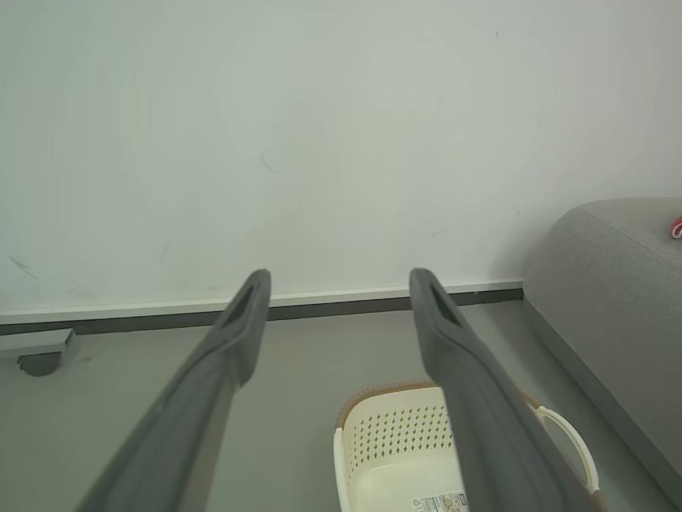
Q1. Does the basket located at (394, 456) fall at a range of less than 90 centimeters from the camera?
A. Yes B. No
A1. A. Yes

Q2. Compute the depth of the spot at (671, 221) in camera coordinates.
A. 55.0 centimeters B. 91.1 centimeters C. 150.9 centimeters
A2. A. 55.0 centimeters

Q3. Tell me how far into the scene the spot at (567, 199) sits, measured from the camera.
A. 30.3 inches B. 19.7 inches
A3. A. 30.3 inches

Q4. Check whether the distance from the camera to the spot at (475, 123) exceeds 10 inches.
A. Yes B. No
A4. A. Yes

